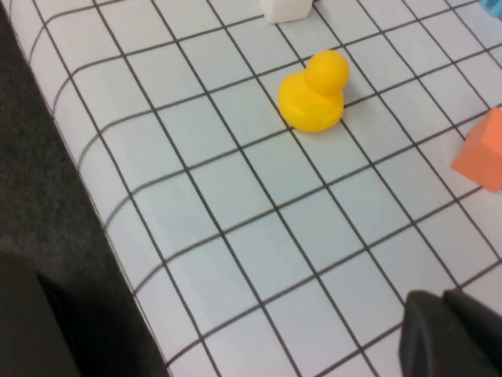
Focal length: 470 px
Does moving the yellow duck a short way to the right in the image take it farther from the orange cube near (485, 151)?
No.
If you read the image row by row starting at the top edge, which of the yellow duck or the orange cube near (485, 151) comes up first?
The yellow duck.
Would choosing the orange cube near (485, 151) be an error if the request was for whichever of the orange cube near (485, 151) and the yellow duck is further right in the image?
No.
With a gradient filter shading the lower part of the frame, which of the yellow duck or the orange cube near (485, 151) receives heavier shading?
The orange cube.
